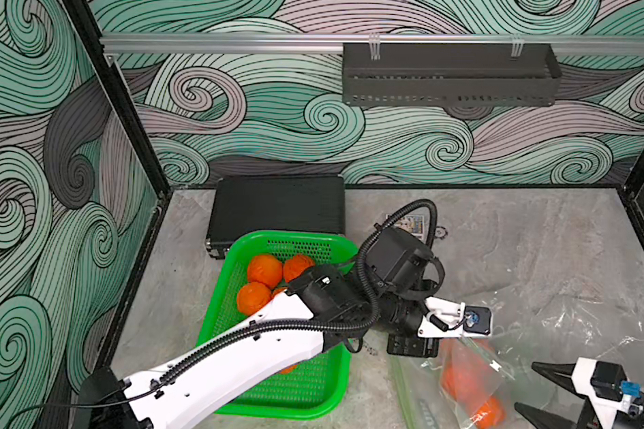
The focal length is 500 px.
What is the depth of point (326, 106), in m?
1.11
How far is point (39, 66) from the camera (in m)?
0.83
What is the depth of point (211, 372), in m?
0.45
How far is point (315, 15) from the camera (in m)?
0.96
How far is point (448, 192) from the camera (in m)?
1.23
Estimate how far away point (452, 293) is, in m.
1.04
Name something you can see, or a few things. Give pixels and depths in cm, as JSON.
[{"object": "orange fruit taken out", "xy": [266, 271], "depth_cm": 97.9}, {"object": "black hard case", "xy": [240, 206], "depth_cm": 112.2}]
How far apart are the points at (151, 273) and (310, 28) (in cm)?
61.5
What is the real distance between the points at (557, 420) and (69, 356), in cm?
84.0
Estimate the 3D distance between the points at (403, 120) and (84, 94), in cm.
65.2
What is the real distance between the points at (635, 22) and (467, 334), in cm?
74.2
